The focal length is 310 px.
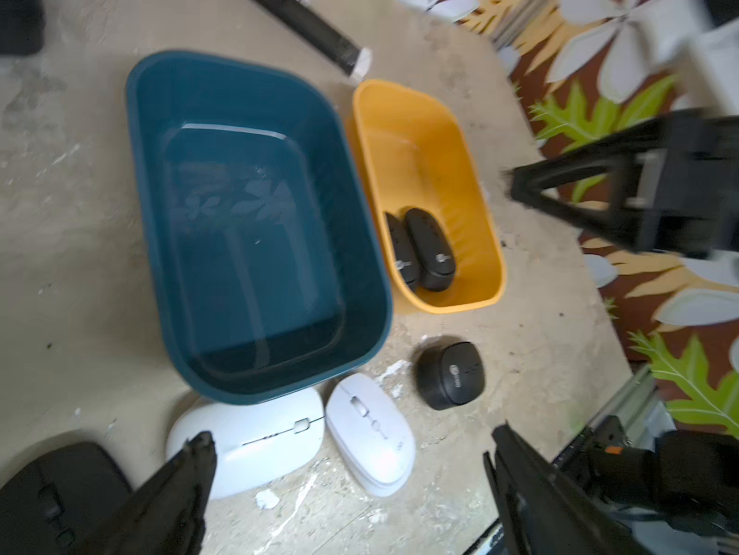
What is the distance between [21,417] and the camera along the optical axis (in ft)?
0.58

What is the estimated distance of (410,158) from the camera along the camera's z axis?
0.42 m

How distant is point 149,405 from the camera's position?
20.9 centimetres

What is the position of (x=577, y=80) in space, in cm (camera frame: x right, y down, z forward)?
(43.0, -38.3, 65.0)

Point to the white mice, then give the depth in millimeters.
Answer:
(251, 446), 208 millimeters

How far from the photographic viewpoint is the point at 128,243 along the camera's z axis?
227 mm

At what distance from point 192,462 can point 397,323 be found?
269 mm

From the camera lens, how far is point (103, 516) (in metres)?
0.17

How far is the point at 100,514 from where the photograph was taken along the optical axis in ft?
0.55

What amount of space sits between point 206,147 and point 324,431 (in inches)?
10.14

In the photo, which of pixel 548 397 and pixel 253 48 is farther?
pixel 548 397

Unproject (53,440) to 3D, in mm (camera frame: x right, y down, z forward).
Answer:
(-190, 92, 181)

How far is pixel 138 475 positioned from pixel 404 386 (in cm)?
22.3

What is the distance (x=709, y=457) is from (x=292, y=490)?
16.64 inches

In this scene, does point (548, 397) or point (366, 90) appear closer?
point (366, 90)

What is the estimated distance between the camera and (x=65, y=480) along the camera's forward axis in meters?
0.17

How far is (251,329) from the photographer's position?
25.4cm

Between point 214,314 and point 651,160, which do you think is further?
point 214,314
